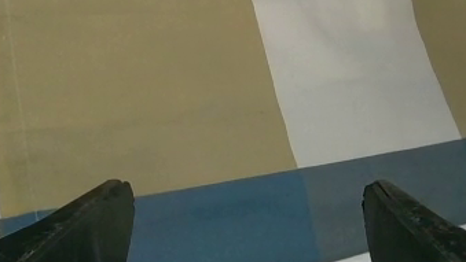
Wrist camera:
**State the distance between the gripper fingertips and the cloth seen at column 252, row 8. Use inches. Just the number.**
9.7

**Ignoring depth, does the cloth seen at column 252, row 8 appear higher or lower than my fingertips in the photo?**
higher

